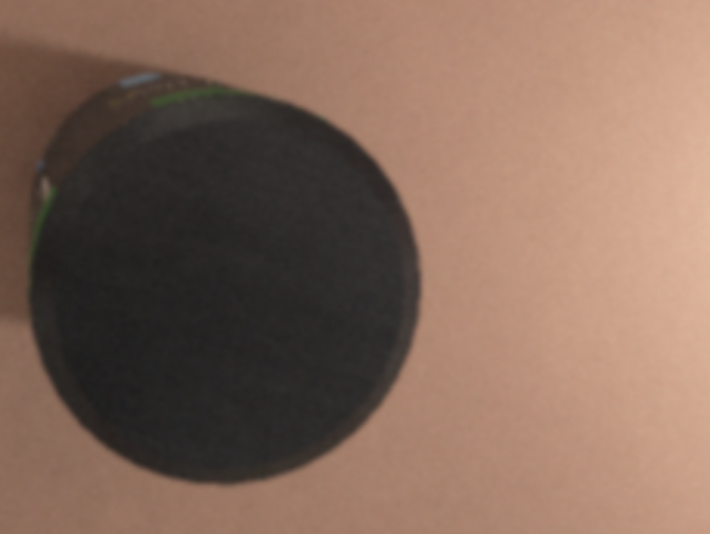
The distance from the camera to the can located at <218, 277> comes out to 0.243 meters.
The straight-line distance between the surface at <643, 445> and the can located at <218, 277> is 0.188 meters.
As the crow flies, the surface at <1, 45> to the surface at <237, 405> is 0.141 meters.
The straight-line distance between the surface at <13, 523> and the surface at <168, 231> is 0.153 meters.
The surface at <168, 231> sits 0.240 meters from the camera.
